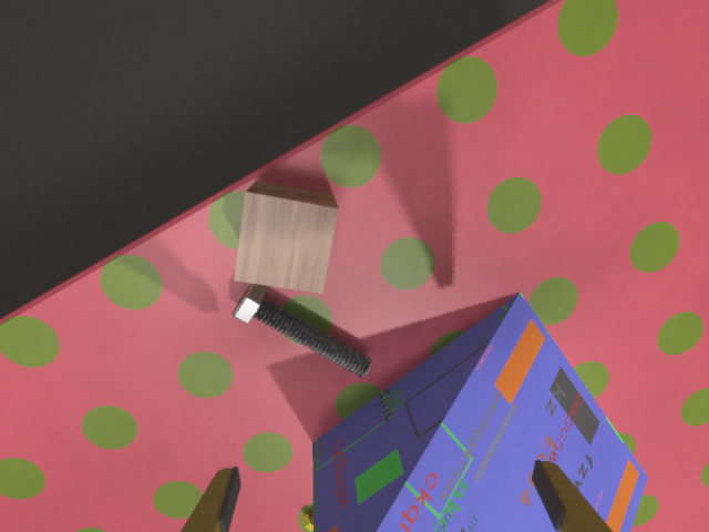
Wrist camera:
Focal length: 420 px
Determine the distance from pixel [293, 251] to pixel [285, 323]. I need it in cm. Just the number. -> 4.2
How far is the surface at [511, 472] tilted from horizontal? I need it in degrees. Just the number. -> 34
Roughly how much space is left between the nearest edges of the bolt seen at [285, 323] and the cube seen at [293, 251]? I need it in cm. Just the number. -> 0.8
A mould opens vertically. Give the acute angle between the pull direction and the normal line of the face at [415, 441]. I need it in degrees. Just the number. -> 90
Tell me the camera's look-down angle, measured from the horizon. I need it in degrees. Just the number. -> 71
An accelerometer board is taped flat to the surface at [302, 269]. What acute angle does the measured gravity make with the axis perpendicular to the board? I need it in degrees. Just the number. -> 0
